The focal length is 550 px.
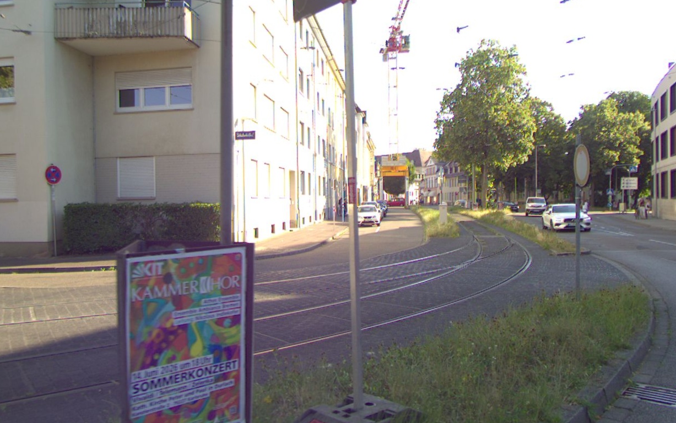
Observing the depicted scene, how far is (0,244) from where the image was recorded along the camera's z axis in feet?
54.1

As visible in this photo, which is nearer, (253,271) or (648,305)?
(648,305)

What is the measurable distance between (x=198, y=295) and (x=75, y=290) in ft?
8.74

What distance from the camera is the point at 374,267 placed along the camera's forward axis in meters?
13.9

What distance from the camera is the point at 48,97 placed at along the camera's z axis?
16406 mm

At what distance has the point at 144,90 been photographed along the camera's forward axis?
23073 millimetres

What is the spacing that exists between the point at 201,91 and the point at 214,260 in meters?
5.84

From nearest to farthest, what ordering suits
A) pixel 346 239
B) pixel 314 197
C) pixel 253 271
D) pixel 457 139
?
pixel 253 271 → pixel 346 239 → pixel 314 197 → pixel 457 139

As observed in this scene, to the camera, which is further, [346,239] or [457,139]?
[457,139]

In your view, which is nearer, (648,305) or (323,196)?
(648,305)

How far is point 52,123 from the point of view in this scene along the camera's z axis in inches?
652

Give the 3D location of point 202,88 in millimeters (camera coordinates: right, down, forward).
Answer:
(-4713, -4094, 18509)

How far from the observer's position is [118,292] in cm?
1017

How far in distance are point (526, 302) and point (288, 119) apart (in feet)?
71.5

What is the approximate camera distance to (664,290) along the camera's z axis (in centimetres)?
1031

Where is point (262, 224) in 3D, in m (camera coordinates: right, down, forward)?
(-3.24, 0.55, 23.07)

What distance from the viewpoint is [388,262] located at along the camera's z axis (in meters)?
15.1

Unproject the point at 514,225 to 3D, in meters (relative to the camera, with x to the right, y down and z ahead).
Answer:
(9.37, 0.70, 30.68)

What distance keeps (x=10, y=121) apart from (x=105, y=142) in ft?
10.9

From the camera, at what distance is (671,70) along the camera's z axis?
146 ft

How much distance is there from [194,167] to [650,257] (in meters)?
14.0

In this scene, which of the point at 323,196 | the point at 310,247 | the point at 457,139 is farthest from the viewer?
the point at 457,139

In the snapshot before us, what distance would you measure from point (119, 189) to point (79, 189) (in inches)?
55.4
